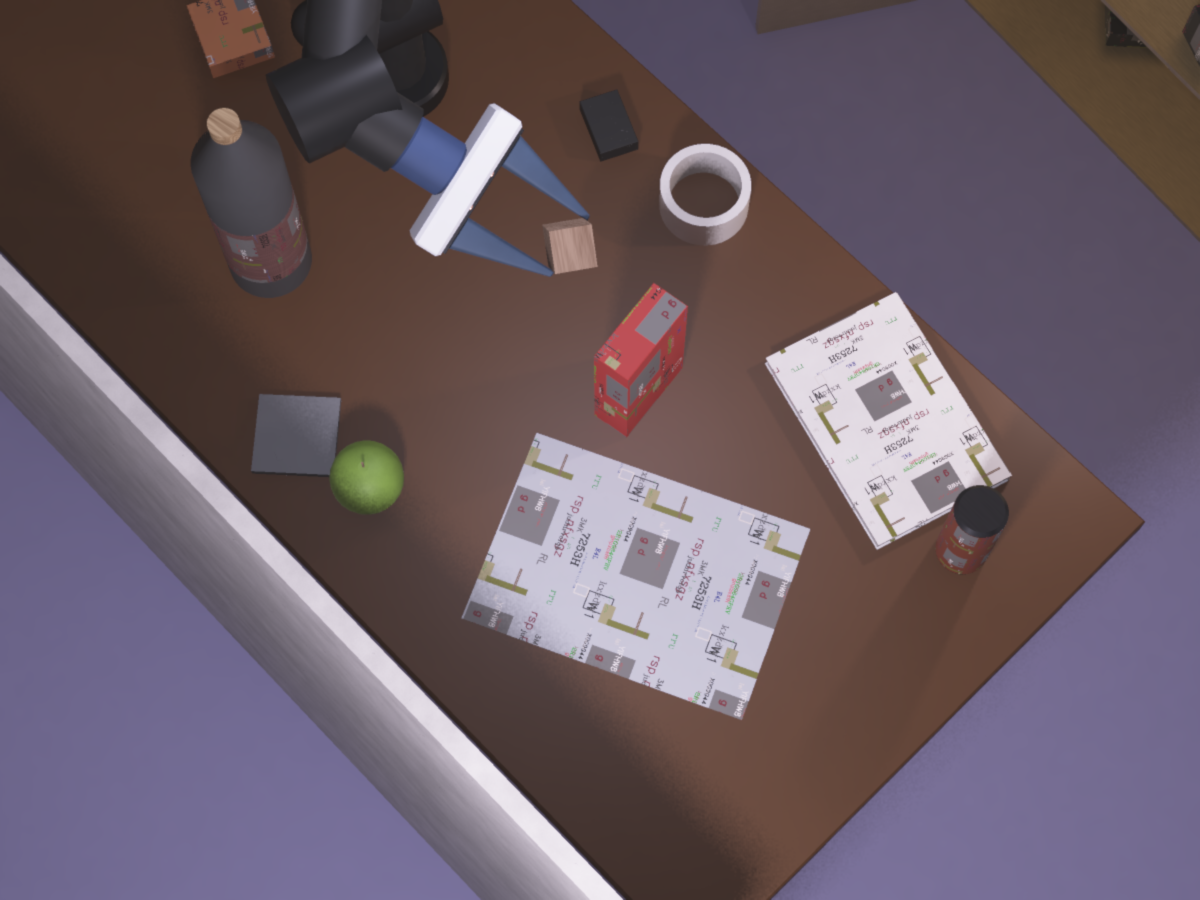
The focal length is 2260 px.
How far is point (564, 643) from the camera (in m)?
2.250
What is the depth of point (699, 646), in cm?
224.9
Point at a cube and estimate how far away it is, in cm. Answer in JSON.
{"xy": [569, 245], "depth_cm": 198.5}
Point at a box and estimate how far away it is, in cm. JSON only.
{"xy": [639, 360], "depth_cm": 217.1}
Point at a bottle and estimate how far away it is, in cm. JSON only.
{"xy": [251, 205], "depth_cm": 216.8}
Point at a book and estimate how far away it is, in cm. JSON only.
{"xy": [886, 419], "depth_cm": 231.1}
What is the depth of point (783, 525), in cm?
229.0
